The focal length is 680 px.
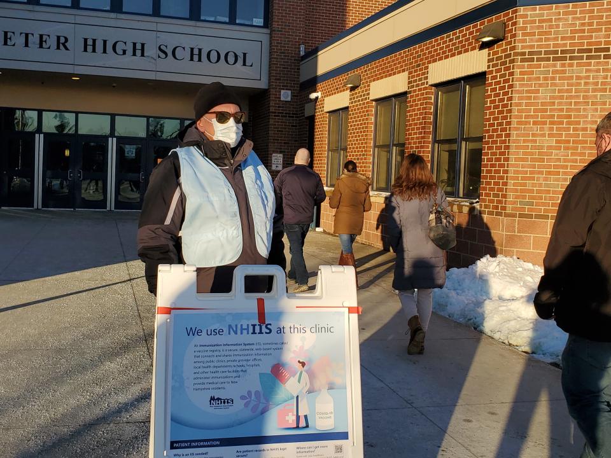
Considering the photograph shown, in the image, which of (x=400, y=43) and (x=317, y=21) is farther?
(x=317, y=21)

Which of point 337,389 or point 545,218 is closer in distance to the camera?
point 337,389

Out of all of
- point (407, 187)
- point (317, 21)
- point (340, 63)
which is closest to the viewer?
point (407, 187)

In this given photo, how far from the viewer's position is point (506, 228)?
9.32 metres

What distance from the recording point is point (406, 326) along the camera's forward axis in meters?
7.28

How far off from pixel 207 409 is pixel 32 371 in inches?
129

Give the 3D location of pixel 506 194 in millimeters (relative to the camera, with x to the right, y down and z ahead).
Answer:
(2782, -470, 9359)

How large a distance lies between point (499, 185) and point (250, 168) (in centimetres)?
680

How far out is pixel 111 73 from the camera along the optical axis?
18.0m

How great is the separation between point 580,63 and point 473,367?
202 inches

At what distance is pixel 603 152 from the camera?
3219 millimetres

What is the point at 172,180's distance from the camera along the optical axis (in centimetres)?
317

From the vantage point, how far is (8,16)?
1741 centimetres

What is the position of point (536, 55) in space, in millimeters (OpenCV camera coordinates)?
(3133, -2364, 9203)

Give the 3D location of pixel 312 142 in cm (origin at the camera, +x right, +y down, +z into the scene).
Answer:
(20, -236, 1842)

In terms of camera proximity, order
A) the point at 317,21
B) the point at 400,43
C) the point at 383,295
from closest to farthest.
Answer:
the point at 383,295, the point at 400,43, the point at 317,21

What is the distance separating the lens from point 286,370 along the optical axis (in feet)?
8.96

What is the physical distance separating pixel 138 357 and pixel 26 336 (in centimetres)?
131

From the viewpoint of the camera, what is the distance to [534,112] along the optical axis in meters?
9.23

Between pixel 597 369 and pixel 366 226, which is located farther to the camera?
pixel 366 226

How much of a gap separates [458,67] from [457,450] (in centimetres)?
769

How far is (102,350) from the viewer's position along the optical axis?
6.01 metres

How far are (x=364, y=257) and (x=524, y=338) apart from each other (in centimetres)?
601
